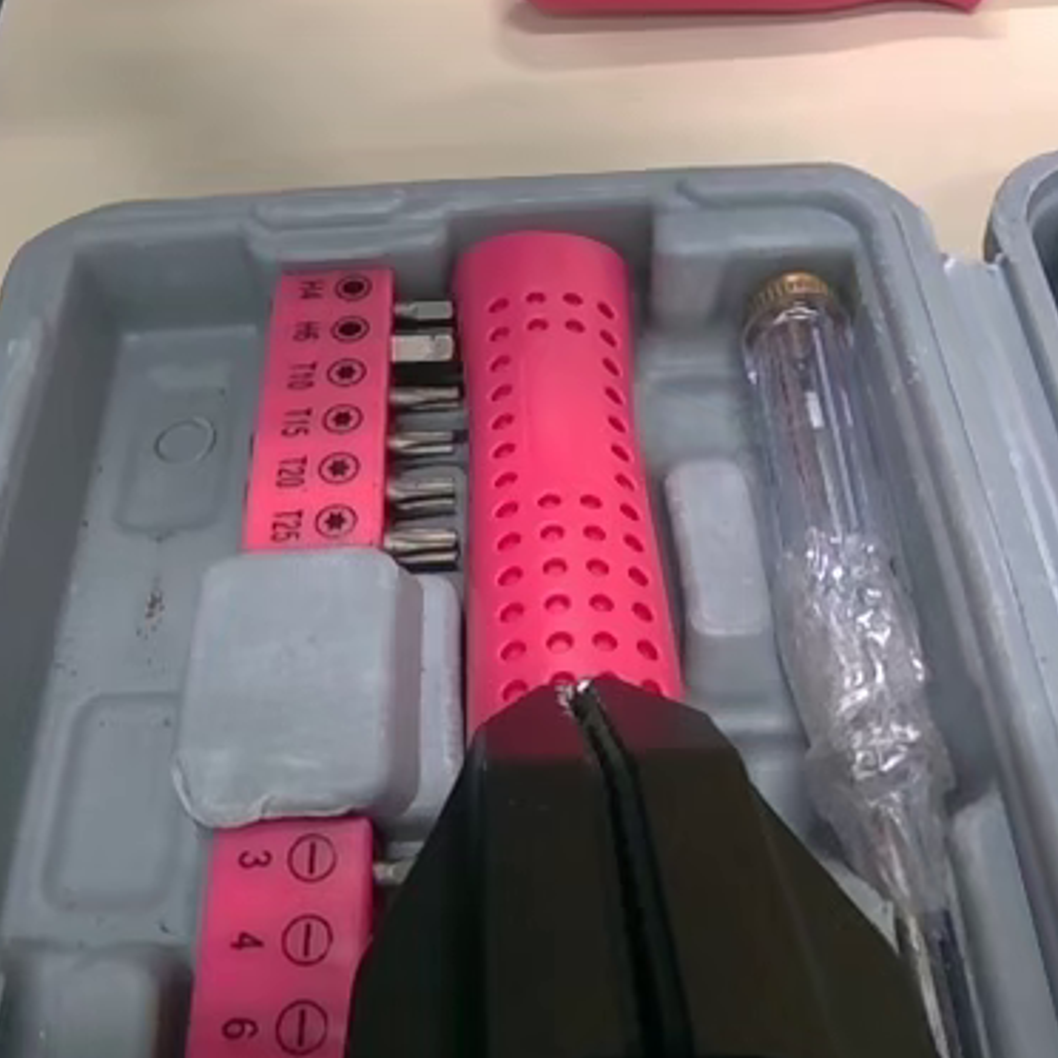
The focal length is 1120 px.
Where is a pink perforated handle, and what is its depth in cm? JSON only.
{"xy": [567, 470], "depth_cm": 12.5}
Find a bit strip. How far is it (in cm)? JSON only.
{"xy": [305, 499], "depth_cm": 12.9}
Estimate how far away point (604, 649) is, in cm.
11.4
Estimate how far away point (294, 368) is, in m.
0.141
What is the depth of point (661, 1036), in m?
0.058
